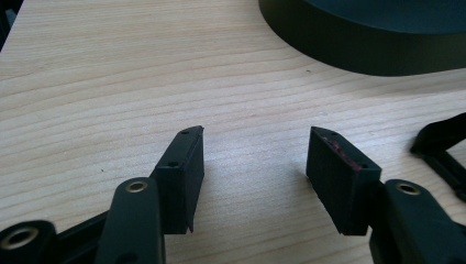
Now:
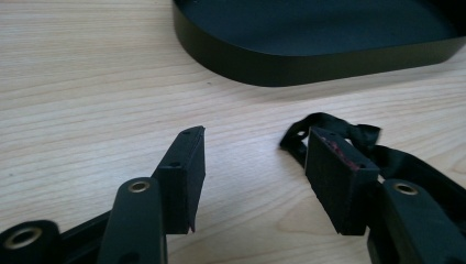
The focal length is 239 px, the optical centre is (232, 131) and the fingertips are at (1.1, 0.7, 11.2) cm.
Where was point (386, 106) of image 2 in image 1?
out of view
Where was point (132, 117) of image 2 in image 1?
[223, 109]
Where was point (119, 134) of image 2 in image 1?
[210, 129]
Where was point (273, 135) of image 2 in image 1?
[397, 138]
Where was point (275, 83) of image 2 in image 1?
[391, 71]
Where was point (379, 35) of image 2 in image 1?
out of view
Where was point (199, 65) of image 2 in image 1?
[293, 49]
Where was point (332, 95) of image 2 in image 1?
out of view
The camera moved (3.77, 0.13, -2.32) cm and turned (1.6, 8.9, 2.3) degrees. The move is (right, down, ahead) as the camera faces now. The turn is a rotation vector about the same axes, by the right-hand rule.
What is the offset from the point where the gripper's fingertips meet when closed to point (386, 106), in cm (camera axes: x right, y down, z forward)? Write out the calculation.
In image 1: out of view, so can't triangulate
Estimated depth ≈ 18.0 cm
Right of the camera ≈ 11.8 cm
Down from the camera ≈ -1.9 cm
Offset = (right, down, depth) − fingertips = (11.8, -1.9, 18.0) − (1.1, 0.7, 11.2) = (10.7, -2.6, 6.8) cm
Between the fingers? no
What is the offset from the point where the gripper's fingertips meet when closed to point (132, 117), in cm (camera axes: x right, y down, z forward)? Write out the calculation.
In image 1: (223, 109)
Lens distortion: small
With the camera's turn undone = (223, 109) rotated by (-1.6, -8.9, -2.3) degrees = (185, 117)
Shift in x = 185 − 132 = 53 px
Pixels from centre = 185 − 232 = -47 px
Depth = (focal length × move right − pixels from centre × move ahead) ÷ shift = (239 × 3.77 − (-47) × (-2.32)) ÷ 53 = (901.03 − 109.04) ÷ 53 = 791.99 ÷ 53 = 14.9 cm
Right of the camera = (x − centre x) × depth ÷ focal length = (132 − 232) × 14.9 ÷ 239 = -6.2 cm
Down from the camera = (y − centre y) × depth ÷ focal length = (117 − 131) × 14.9 ÷ 239 = -0.9 cm
Offset = (right, down, depth) − fingertips = (-6.2, -0.9, 14.9) − (1.1, 0.7, 11.2) = (-7.3, -1.6, 3.7) cm
Between the fingers? no
